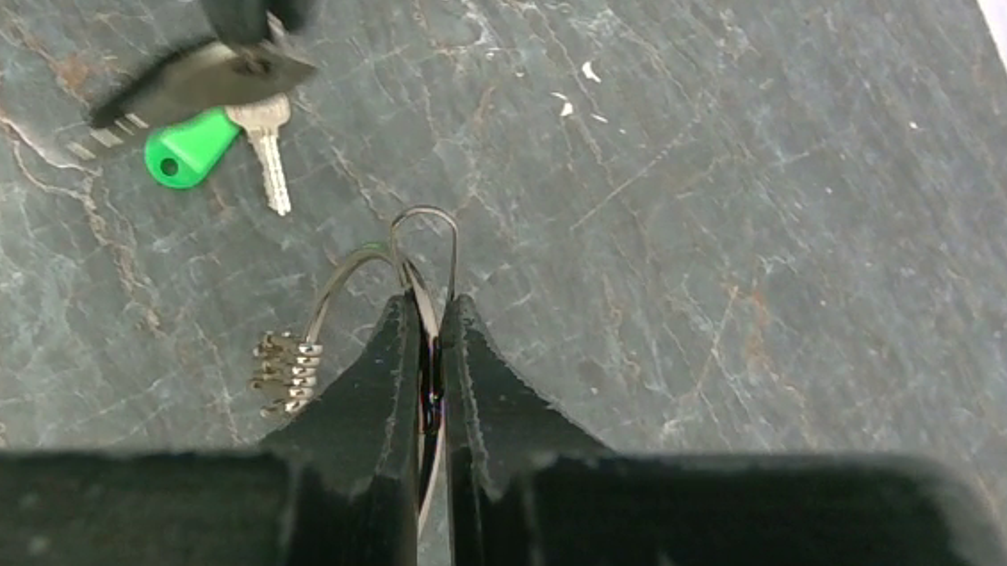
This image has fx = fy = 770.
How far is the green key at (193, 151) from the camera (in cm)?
26.2
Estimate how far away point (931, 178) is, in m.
0.446
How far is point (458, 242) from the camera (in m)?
0.303
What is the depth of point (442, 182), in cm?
30.6
